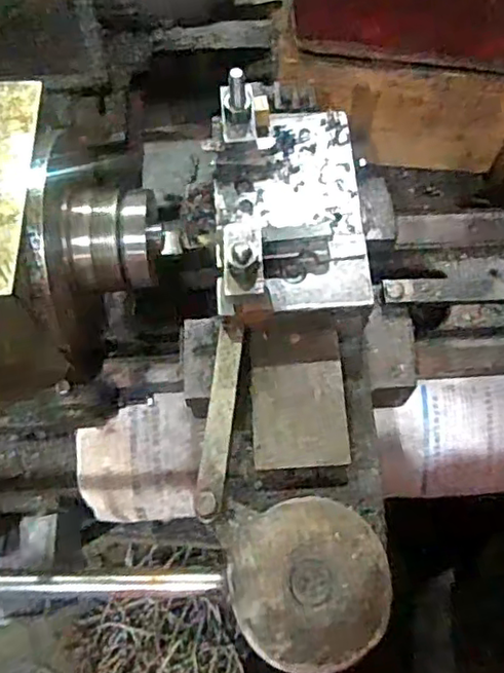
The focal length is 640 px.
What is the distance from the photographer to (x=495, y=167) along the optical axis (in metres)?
0.696

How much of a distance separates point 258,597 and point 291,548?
1.38 inches

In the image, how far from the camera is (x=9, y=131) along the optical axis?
395mm

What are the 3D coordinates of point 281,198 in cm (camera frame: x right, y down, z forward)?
(2.4, -10.9, 49.0)

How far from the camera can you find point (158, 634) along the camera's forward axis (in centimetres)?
118.7

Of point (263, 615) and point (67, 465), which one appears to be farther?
point (67, 465)

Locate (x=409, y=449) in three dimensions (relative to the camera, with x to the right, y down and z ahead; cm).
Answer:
(14.5, 10.1, 59.4)

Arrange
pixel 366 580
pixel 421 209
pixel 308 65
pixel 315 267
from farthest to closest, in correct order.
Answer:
pixel 421 209 > pixel 308 65 > pixel 315 267 > pixel 366 580

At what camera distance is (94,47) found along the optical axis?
1.938 feet

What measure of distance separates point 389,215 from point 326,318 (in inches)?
5.12

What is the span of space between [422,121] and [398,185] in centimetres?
8.7

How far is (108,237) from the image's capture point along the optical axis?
1.382ft

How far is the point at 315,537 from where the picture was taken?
1.407 ft

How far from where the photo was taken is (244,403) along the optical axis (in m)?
0.481

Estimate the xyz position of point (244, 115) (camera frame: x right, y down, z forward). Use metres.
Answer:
(-0.005, -0.166, 0.463)

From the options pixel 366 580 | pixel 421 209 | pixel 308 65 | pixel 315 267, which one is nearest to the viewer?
pixel 366 580

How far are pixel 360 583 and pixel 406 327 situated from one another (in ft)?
0.635

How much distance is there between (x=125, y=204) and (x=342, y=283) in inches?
6.39

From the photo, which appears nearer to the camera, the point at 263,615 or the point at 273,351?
the point at 263,615

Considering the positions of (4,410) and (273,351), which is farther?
(4,410)

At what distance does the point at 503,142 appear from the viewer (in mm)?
664

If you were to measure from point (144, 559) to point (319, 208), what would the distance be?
0.968 metres

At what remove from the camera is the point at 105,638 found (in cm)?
121.2
